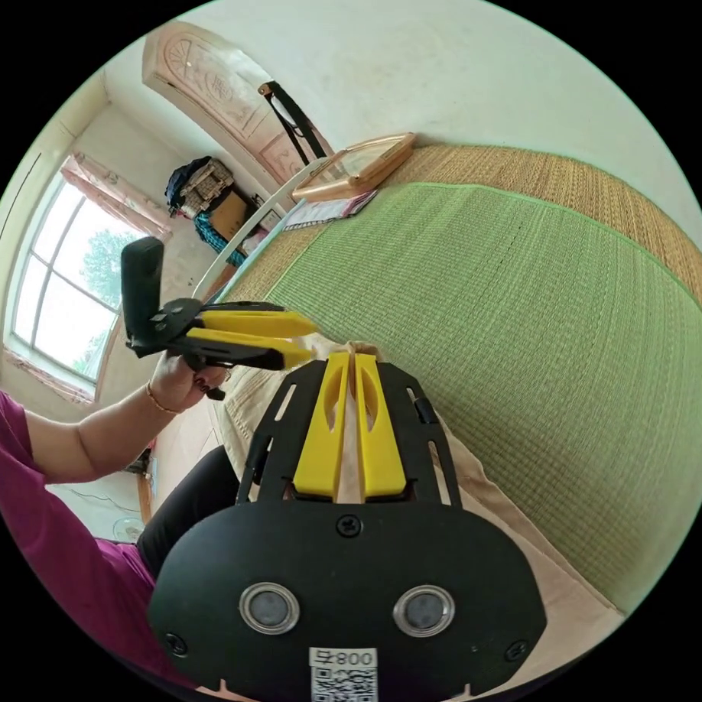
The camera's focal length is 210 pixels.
<question>Distance from the surface at (456,268) to the surface at (192,276)? [m]</question>
<answer>3.415 m</answer>
<question>Estimate, in the real 3D scene, the distance from the surface at (510,309) to the surface at (306,294). [m]</question>
<answer>0.431 m</answer>
<question>does the surface at (360,281) sit closer to the lens than the surface at (306,294) does</question>
<answer>Yes</answer>
<question>dist the surface at (450,355) to the surface at (360,281)? [m]</question>
<answer>0.244 m</answer>
<question>Is the surface at (359,213) nearer the camera than the surface at (510,309) is?</question>
<answer>No</answer>
<question>How far does the camera sit from the surface at (192,276)? [m]</question>
<answer>2.509 m</answer>
<question>distance camera the surface at (450,355)
[m]</question>
<answer>0.282 m</answer>
<question>What's the distance to the surface at (456,268) from the camera position? [m]</question>
<answer>0.331 m</answer>
